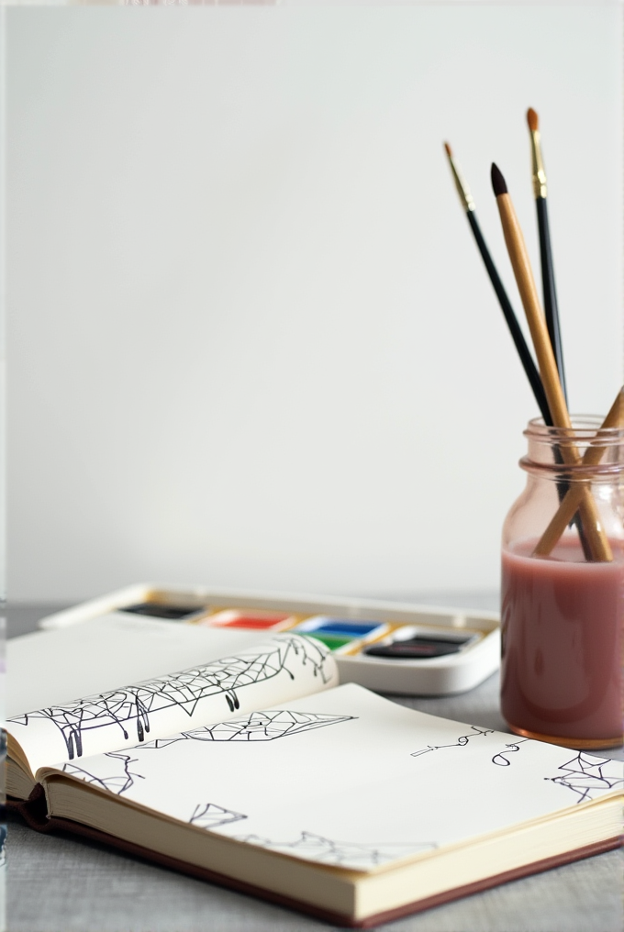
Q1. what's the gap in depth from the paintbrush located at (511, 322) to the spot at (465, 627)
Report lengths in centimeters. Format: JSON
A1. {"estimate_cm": 14.1}

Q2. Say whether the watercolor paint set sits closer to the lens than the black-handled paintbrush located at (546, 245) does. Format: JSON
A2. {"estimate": false}

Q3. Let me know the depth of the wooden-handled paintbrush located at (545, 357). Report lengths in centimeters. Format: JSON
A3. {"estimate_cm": 59.1}

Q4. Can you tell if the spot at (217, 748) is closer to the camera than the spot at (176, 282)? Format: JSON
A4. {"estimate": true}

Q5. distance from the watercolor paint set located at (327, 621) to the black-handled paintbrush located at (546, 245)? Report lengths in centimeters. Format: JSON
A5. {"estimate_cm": 23.9}

